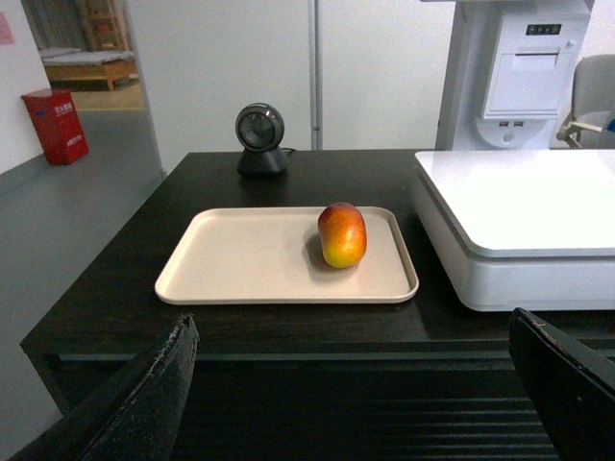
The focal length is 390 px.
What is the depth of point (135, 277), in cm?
47.9
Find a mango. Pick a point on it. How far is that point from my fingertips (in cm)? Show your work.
Where the fingertips would meet: pixel (351, 325), depth ≈ 10.0 cm
Mango: pixel (342, 234), depth ≈ 46.1 cm
Forward = object depth - fingertip depth = 46.1 - 10.0 = 36.1 cm
Right of the fingertips ≈ 2.1 cm
Down from the fingertips ≈ -2.7 cm
Distance = √(forward² + right² + down²) = √(36.1² + 2.1² + (-2.7)²) = 36.3 cm
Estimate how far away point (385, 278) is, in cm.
46.1
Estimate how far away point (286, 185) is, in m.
0.710
